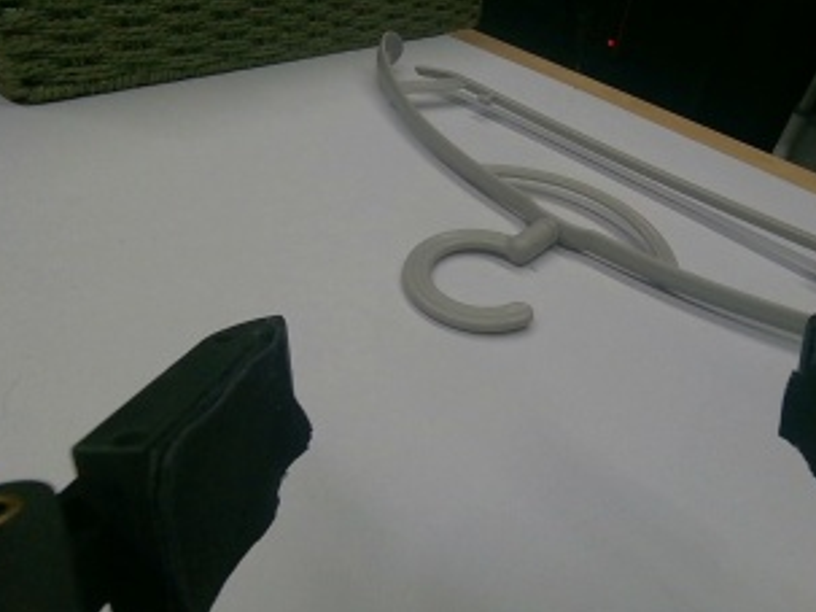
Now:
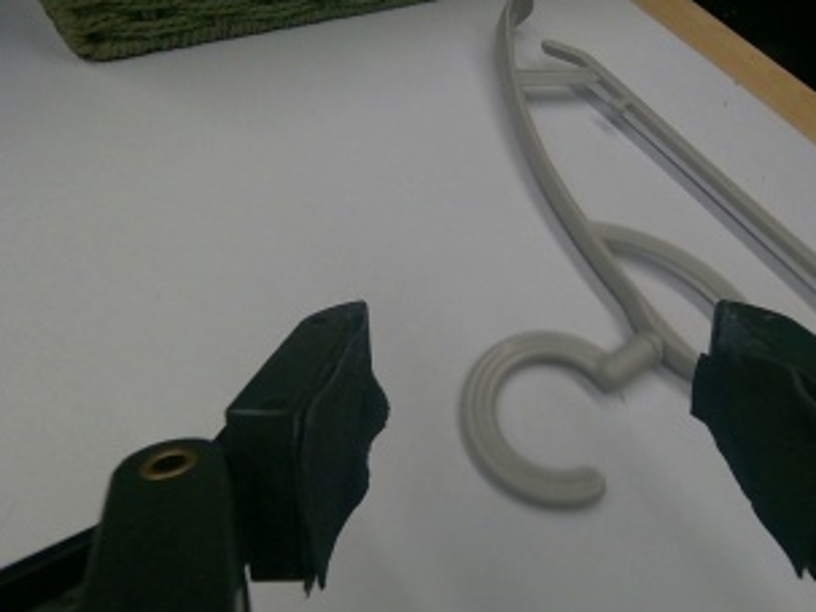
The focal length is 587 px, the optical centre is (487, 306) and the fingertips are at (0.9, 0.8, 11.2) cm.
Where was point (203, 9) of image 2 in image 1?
[125, 57]
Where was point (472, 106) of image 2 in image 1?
[368, 111]
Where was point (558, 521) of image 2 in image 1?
[500, 343]
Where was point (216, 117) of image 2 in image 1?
[149, 130]
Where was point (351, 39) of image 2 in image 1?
[256, 80]
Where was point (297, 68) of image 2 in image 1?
[213, 99]
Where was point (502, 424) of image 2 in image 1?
[439, 287]
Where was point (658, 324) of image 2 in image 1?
[550, 216]
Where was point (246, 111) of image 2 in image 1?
[174, 126]
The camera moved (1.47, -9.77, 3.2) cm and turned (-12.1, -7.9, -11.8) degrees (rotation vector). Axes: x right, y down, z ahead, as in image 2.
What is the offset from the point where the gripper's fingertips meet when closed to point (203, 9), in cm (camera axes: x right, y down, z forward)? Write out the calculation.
In image 1: (125, 57)
Lens distortion: small
With the camera's turn undone = (125, 57) rotated by (12.1, 7.9, 11.8) degrees = (263, -149)
Shift in y = -149 − 9 = -158 px
Pixels from centre = -149 − 306 = -455 px
Depth = (focal length × move down − pixels from centre × move ahead) / shift = (587 × (-9.77) − (-455) × 3.2) / (-158) = (-5734.99 − (-1456)) / (-158) = -4278.99 / (-158) = 27.1 cm
Right of the camera ≈ -13.2 cm
Down from the camera ≈ -13.9 cm
Offset = (right, down, depth) − fingertips = (-13.2, -13.9, 27.1) − (0.9, 0.8, 11.2) = (-14.1, -14.7, 15.9) cm
Is that point where the fingertips would close? no
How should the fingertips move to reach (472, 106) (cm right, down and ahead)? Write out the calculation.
In image 1: (368, 111)
Lens distortion: small
With the camera's turn undone = (368, 111) rotated by (12.1, 7.9, 11.8) degrees = (502, -49)
Shift in y = -49 − 106 = -155 px
Pixels from centre = -49 − 306 = -355 px
Depth = (focal length × move down − pixels from centre × move ahead) / shift = (587 × (-9.77) − (-355) × 3.2) / (-155) = (-5734.99 − (-1136)) / (-155) = -4598.99 / (-155) = 29.7 cm
Right of the camera = (x − centre x) × depth / focal length = (472 − 487) × 29.7 / 587 = -0.8 cm
Down from the camera = (y − centre y) × depth / focal length = (106 − 306) × 29.7 / 587 = -10.1 cm
Offset = (right, down, depth) − fingertips = (-0.8, -10.1, 29.7) − (0.9, 0.8, 11.2) = (-1.7, -10.9, 18.5) cm
Is that point where the fingertips would close? no
